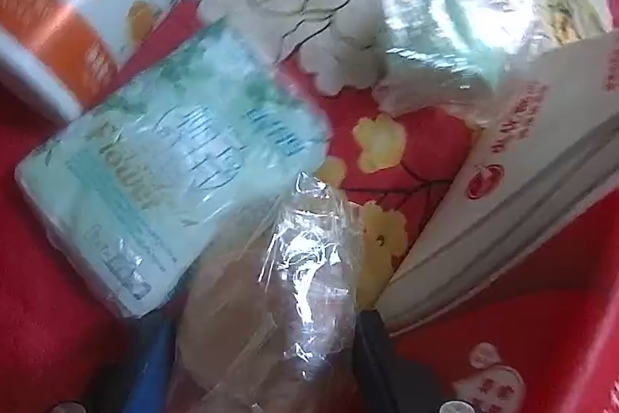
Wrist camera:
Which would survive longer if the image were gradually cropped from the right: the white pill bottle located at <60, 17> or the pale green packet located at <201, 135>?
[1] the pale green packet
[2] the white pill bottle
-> 2
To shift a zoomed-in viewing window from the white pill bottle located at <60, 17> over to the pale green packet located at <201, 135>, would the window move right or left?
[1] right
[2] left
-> 1
